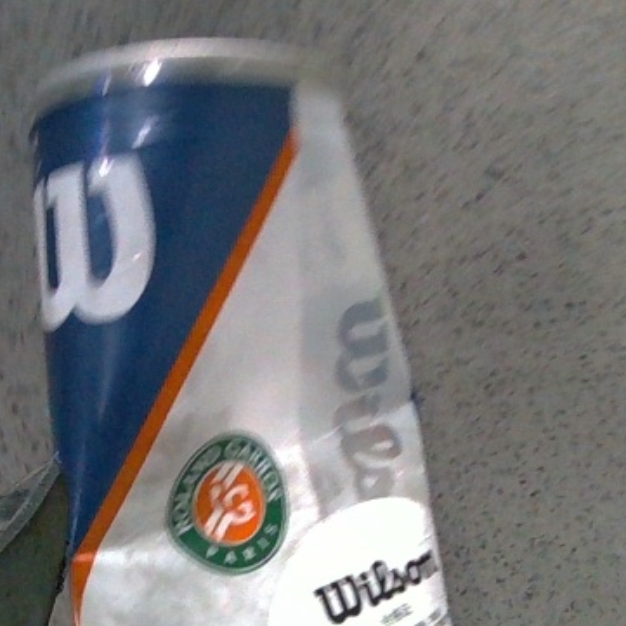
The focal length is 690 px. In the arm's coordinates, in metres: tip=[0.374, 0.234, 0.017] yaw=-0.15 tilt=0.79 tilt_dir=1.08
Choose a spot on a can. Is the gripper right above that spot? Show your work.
Can: pixel (259, 590)
Spot straight below the gripper: (276, 481)
Offset right in the image ≈ -0.002 m
Offset up in the image ≈ -0.021 m
Image right, in the arm's axes = (cos(yaw), sin(yaw)) = (cos(-0.15), sin(-0.15)) = (0.989, -0.149)
Image up, in the arm's axes = (-sin(yaw), cos(yaw)) = (0.149, 0.989)
Move = offset right × image right + offset up × image up = -0.002 × (0.989, -0.149) + (-0.021) × (0.149, 0.989) = (-0.005, -0.020) m
Target = tip + move = (0.374, 0.234) + (-0.005, -0.020) = (0.369, 0.214) m
Length of the move = √((-0.005)² + (-0.020)²) = 0.021 m
Lined up (within 0.02 m)? 0.021 ≥ 0.02, so no
